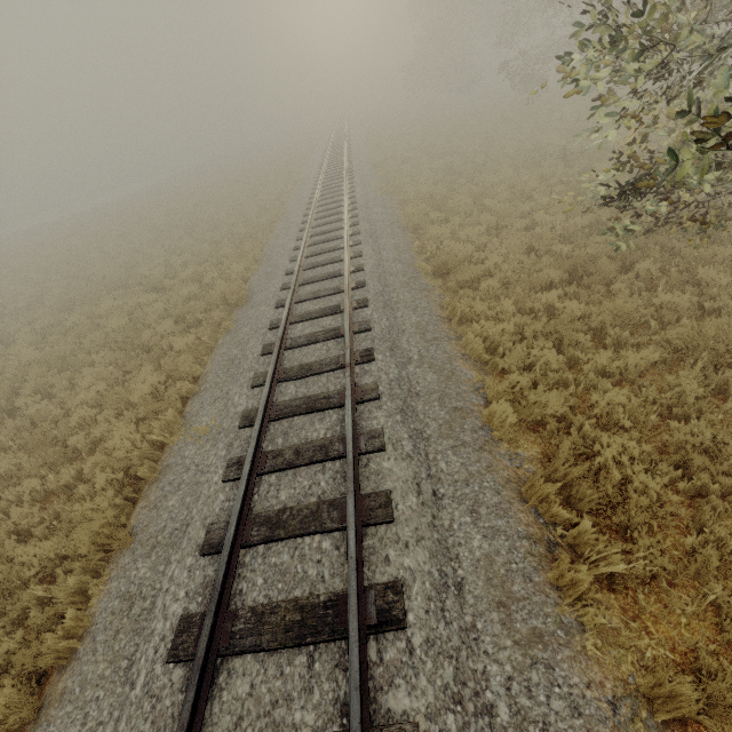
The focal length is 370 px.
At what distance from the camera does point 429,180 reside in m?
18.2

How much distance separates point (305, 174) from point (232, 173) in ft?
49.1

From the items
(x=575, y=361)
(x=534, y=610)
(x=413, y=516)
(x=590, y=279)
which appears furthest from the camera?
(x=590, y=279)

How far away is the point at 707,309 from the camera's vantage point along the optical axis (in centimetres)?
667

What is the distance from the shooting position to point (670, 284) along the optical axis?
24.5ft

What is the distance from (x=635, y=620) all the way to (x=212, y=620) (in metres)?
4.31

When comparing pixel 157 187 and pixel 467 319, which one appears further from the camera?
pixel 157 187

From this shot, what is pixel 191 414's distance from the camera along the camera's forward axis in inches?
289

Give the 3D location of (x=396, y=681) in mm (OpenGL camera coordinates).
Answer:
(268, -2786, -3236)

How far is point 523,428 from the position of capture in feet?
18.6

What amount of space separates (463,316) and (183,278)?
11.6m

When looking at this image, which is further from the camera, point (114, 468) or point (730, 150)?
point (114, 468)

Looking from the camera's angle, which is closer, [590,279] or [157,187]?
[590,279]

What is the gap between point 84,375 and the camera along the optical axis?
1052 centimetres

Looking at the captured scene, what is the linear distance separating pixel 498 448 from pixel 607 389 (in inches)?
84.3

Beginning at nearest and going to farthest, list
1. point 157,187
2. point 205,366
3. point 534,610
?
point 534,610 → point 205,366 → point 157,187

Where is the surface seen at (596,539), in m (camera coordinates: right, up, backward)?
(2.66, -2.00, -4.22)

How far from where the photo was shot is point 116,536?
5.65 m

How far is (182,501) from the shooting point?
5590mm

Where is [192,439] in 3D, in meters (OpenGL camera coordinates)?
(-3.15, -1.34, -6.65)

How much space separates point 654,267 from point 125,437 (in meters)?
11.6

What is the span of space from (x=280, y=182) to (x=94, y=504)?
83.2ft
